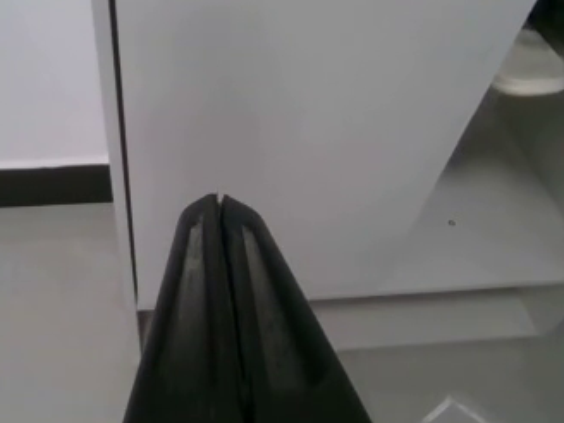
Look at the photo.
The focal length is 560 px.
So how far away from us is the surface at 372,176 in this picture (inches)? No need to be exact. 16
So how far away from us is the surface at 459,191 in this picture (inches)? No need to be exact. 24
So how far away from us is the surface at 76,215 in this picture (inches)? No need to be exact. 25
So how far away from us is the surface at 361,76 in this picture (inches)? No need to be exact. 13
So how far away from us is the surface at 2,184 in this picture (inches)? No need to be exact. 24
So how far away from us is the surface at 502,243 in this picture (inches)? No need to be exact. 23
distance from camera to the surface at 408,267 (inches)? No need to be exact. 21
